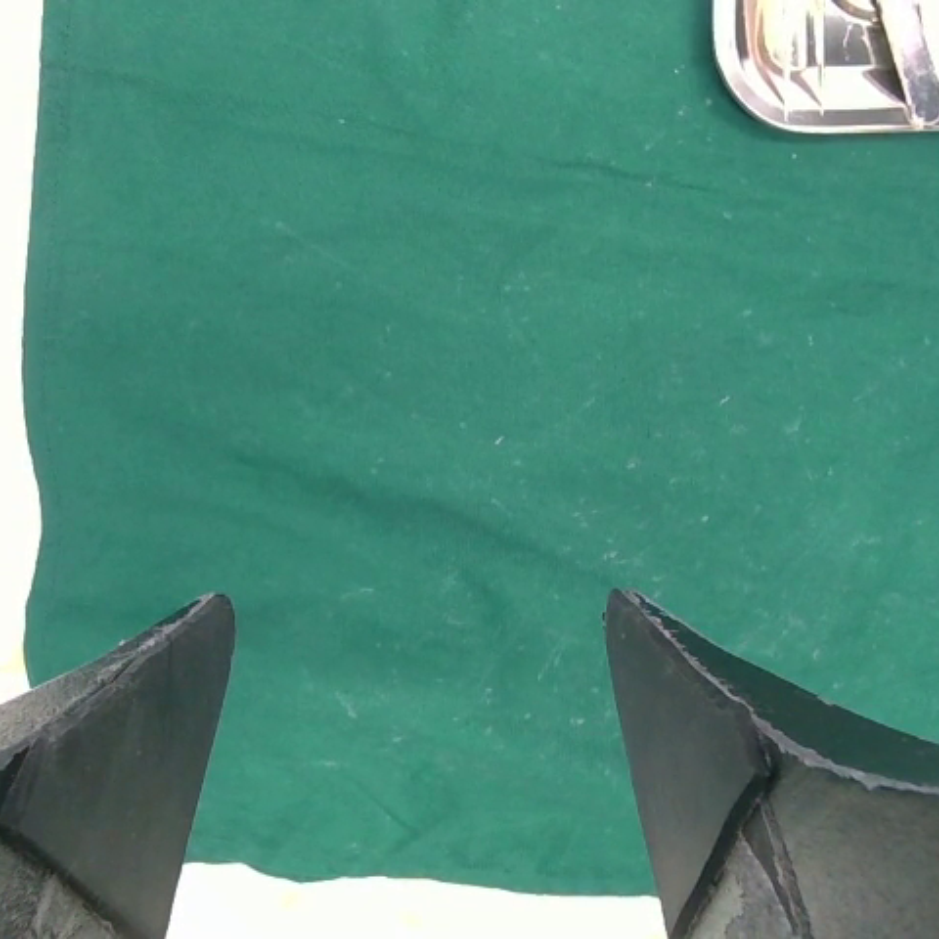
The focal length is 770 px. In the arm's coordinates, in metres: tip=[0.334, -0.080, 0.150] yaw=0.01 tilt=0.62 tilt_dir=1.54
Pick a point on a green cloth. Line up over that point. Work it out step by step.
Green cloth: at (447, 327)
Where the gripper would land: (425, 460)
Error right in the picture ≈ 0.007 m
Error up in the picture ≈ 0.048 m
Picture right, in the arm's axes = (cos(yaw), sin(yaw)) = (cos(0.01), sin(0.01)) = (1.000, 0.010)
Picture up, in the arm's axes = (-sin(yaw), cos(yaw)) = (-0.010, 1.000)
Move = error right × picture right + error up × picture up = 0.007 × (1.000, 0.010) + 0.048 × (-0.010, 1.000) = (0.007, 0.048) m
Goal = tip + move = (0.334, -0.080) + (0.007, 0.048) = (0.341, -0.032) m
Length of the move = √(0.007² + 0.048²) = 0.049 m
Lined up before moving (within 0.02 m)? 0.049 ≥ 0.02, so no
